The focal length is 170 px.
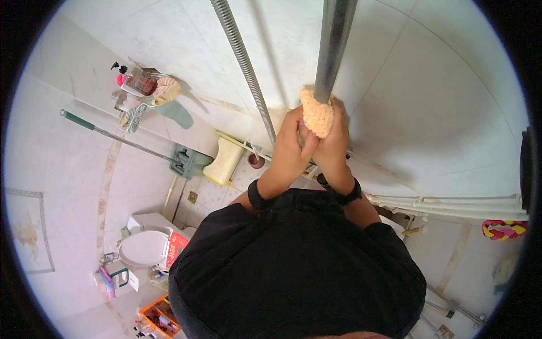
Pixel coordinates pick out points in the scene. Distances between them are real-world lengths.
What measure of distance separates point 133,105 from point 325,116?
29.17 inches

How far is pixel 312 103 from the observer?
229 millimetres

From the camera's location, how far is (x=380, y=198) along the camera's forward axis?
3.302 ft

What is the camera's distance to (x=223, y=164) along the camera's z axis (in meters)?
1.43

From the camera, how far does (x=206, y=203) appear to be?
1.62m

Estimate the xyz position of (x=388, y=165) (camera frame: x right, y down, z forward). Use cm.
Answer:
(36.5, -1.8, 43.4)

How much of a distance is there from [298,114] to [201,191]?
1602mm

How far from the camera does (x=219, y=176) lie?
140.9 centimetres

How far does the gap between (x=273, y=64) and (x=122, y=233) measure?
1.58 meters

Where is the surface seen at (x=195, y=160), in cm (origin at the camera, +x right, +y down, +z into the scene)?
(-58.2, -9.0, 131.6)

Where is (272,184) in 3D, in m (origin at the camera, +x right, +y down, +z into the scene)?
(0.008, 0.023, 0.311)

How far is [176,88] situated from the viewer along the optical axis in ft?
1.58

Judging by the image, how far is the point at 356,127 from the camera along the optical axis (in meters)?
0.35

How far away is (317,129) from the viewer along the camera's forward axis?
0.25m

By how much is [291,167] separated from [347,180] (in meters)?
0.12

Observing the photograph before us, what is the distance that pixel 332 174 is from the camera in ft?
0.97
